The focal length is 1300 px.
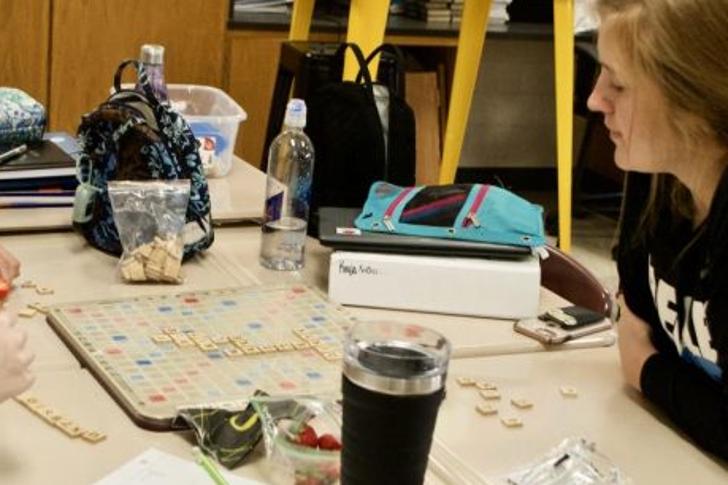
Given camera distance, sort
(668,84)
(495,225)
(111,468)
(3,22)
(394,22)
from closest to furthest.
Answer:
1. (111,468)
2. (668,84)
3. (495,225)
4. (3,22)
5. (394,22)

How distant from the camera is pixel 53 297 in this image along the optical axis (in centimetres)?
182

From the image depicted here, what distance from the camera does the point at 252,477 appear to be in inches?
52.6

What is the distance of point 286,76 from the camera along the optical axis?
128 inches

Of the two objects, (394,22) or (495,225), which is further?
(394,22)

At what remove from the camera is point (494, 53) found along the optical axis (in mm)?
5476

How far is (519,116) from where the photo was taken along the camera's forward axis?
5617mm

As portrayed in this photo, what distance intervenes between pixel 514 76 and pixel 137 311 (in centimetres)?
399

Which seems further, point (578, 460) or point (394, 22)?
point (394, 22)

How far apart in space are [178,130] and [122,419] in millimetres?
727

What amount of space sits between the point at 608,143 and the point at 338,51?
291 cm

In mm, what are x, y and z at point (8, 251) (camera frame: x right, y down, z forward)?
(-549, 13, 1993)

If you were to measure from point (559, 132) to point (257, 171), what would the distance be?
78.4 inches

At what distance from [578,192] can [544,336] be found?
362 cm

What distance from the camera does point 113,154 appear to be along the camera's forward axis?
6.62 feet

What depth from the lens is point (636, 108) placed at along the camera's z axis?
1.65 m

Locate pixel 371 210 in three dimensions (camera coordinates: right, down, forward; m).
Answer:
(0.01, -0.05, 2.00)

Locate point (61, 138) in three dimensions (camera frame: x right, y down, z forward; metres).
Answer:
(-0.59, -0.20, 2.50)

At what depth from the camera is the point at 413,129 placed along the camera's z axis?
2.47 m

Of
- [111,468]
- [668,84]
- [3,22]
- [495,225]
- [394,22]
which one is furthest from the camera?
[394,22]

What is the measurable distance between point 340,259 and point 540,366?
332 millimetres

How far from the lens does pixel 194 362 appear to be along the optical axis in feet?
5.23

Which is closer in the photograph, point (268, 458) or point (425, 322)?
point (268, 458)
